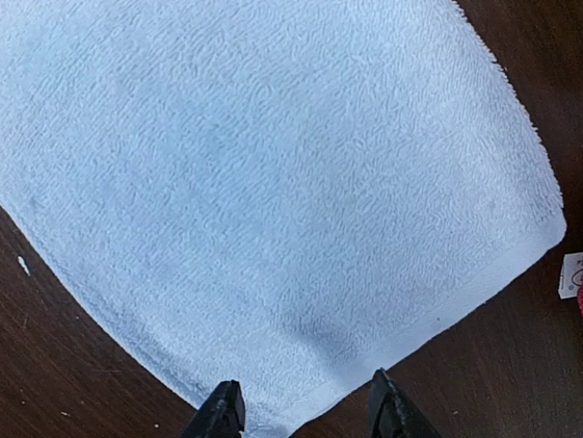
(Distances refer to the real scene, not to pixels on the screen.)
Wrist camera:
The straight-line distance between the point at [6, 174] and the point at [438, 381] is 211 millimeters.
The point at [575, 245] and the point at [567, 60] are 84 millimeters apart.
Measured from the camera, the closer of the point at [438, 381] and the point at [6, 174] is the point at [6, 174].
In this image, the depth of the point at [533, 189] is roughly 119 millimeters.
Looking through the camera, the point at [349, 13] is about 98 millimeters away.
The distance between the camera and the point at [460, 418] comes out to 159 millimeters.
